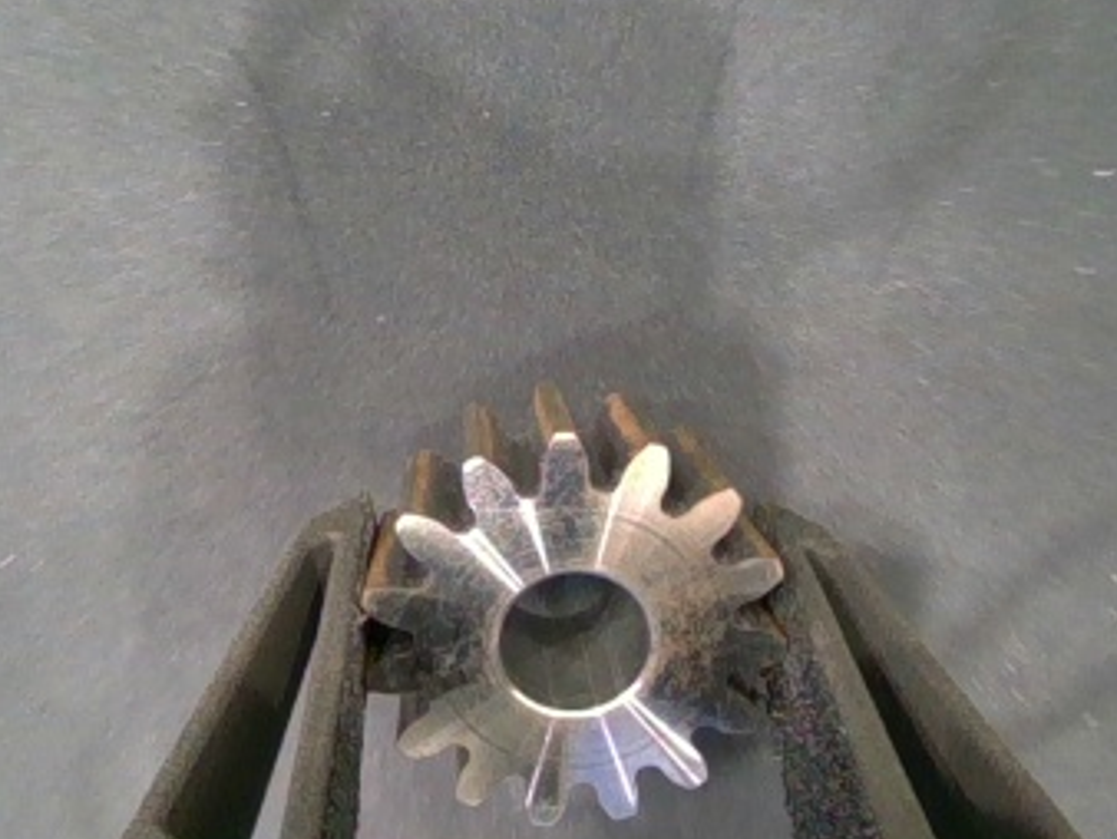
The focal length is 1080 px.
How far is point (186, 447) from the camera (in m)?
0.139
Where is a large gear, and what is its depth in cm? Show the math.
Pixel: (553, 701)
Edge pixels: (368, 596), (747, 658)
Size in pixels = √((747 − 368)² + (658 − 596)²) = 384 px
Physical size ≈ 4.1 cm
Depth = focal length × physical size ÷ size in pixels = 1080 × 4.1 ÷ 384 = 11.5 cm
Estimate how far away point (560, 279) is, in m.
0.132
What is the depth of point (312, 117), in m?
0.126
